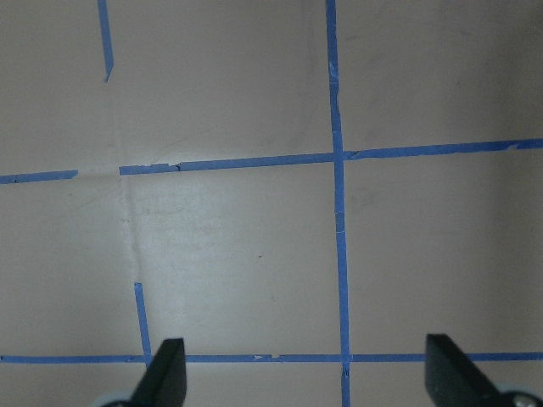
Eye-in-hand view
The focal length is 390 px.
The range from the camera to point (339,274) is 450 mm.
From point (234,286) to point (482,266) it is 278 mm.
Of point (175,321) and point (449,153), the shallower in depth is point (449,153).
